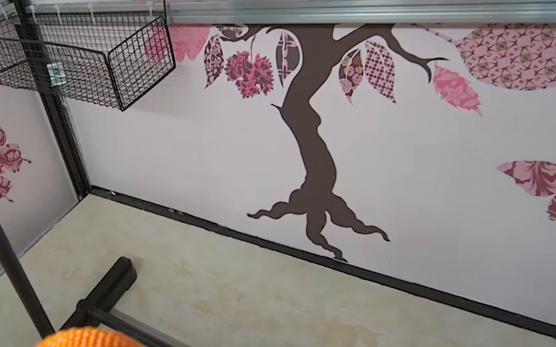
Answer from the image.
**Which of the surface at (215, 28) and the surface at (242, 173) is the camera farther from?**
the surface at (242, 173)

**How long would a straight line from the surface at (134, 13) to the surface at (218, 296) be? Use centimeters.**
about 47.8 cm

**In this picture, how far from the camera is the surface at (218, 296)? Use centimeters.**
about 74.2 cm

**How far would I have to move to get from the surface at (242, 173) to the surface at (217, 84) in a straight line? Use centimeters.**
about 16.9 cm

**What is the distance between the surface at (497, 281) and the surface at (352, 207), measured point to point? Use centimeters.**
about 22.8 cm

